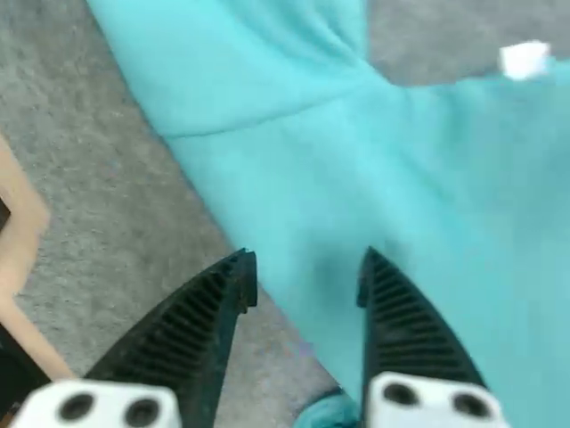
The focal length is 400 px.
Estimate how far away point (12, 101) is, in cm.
15.9
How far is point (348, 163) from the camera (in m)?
0.164
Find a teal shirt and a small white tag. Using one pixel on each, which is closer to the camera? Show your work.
Teal shirt: at (401, 160), depth ≈ 16.5 cm
Small white tag: at (525, 58), depth ≈ 14.5 cm
Depths: 14.5 < 16.5
Closer to the camera: small white tag
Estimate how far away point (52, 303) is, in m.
0.210
